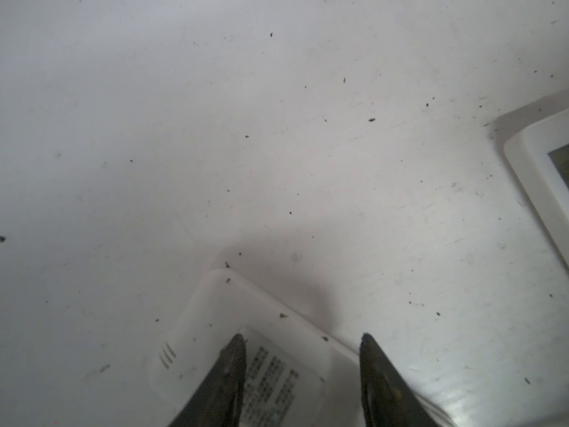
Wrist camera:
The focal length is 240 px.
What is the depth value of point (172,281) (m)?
0.123 meters
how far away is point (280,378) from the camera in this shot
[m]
0.097 meters
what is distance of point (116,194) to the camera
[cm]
13.3 centimeters
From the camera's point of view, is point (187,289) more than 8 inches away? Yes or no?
No
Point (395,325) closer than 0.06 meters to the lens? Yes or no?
No
